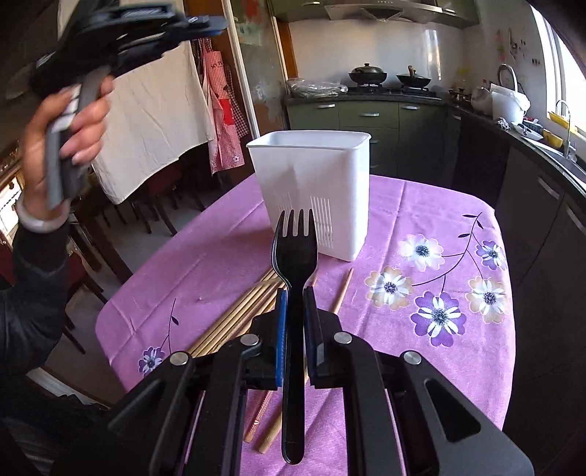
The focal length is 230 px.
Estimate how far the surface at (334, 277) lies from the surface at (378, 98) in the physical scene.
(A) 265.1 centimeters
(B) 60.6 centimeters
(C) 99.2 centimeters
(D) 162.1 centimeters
D
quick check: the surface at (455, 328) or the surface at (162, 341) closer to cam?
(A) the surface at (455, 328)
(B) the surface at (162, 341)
A
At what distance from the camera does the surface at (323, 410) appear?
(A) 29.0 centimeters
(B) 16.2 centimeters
B
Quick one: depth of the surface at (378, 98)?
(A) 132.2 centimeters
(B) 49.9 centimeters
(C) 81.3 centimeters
A
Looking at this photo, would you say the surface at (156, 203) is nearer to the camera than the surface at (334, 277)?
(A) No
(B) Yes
A
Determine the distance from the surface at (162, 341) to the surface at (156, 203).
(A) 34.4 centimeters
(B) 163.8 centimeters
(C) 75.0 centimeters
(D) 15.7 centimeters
B
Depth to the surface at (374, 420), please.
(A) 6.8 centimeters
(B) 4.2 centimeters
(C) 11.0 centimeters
B
